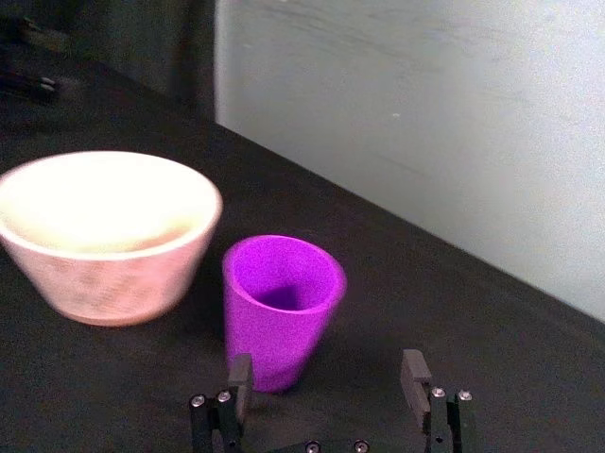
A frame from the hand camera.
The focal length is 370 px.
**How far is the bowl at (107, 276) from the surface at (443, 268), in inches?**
About 12.2 inches, straight-line.

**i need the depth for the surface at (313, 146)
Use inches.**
33.6 inches or so.

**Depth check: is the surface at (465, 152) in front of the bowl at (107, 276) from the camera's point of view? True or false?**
false

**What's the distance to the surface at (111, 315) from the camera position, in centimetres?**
23.1 centimetres.

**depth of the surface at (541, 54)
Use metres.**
Estimated at 0.554 metres.

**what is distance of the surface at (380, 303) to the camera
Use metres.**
It's about 0.324 metres away.

